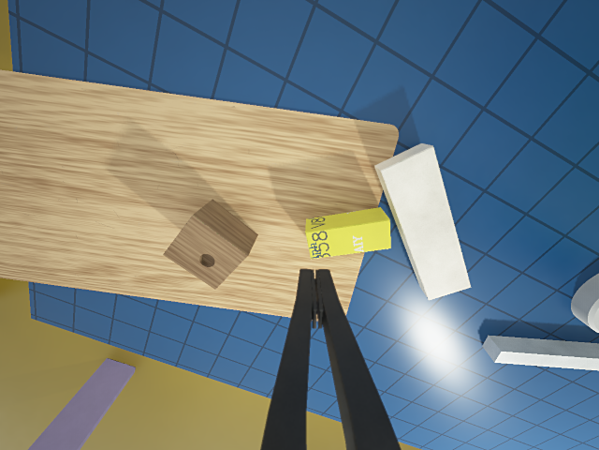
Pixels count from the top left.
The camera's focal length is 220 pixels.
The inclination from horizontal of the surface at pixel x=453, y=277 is 0°.
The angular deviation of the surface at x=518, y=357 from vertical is 89°.
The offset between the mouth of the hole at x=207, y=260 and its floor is 0.6 centimeters.
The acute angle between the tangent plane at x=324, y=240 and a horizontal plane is 0°.
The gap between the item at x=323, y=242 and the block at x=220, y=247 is 5.6 centimeters.
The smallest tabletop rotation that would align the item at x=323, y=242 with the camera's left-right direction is 11°.
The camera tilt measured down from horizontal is 65°.
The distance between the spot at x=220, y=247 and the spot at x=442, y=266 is 22.0 centimeters.
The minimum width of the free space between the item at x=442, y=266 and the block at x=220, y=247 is 13.9 centimeters.
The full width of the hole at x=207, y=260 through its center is 1.5 centimeters.
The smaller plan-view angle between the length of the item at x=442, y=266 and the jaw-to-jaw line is 61°.
